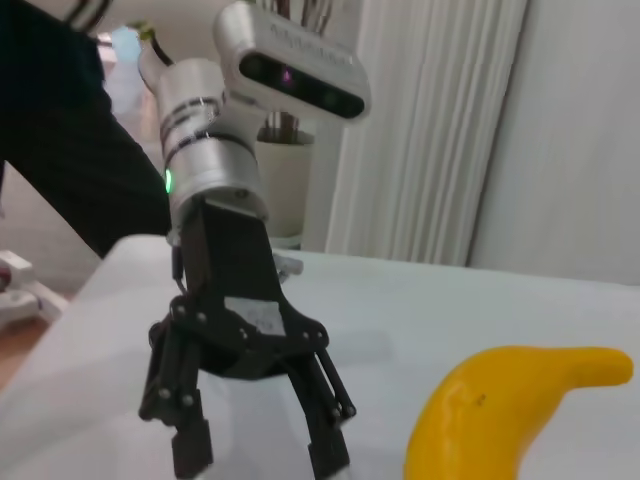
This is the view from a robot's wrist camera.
Where along the depth axis is the spot at (564, 54), counting from the camera? -> 1.35 m
How far apart are the spot at (437, 115) and the spot at (323, 15) in real space, point to point? -> 0.59 m
closest to cam between the spot at (105, 419) and the spot at (30, 281)? -> the spot at (105, 419)
I'd like the distance from the camera to the spot at (437, 115). -> 1.58 m
please estimate depth for the spot at (258, 306) -> 0.30 m
